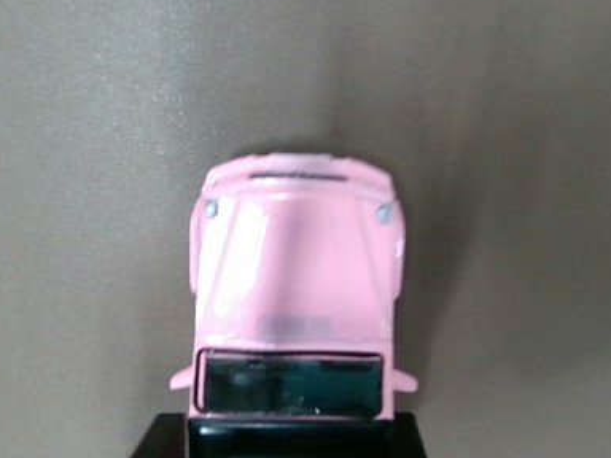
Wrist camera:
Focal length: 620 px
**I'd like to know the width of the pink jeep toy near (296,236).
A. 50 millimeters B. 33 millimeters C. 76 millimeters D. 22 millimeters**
A.

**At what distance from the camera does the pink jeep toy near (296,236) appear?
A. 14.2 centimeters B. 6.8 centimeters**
A.

